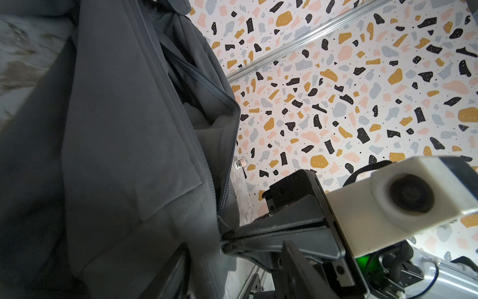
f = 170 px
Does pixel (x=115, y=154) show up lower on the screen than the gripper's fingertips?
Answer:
No.
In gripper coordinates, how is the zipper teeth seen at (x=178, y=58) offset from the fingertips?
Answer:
0.09 metres left, 0.10 metres up and 0.27 metres forward.
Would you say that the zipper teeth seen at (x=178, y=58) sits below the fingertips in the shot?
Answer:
No.
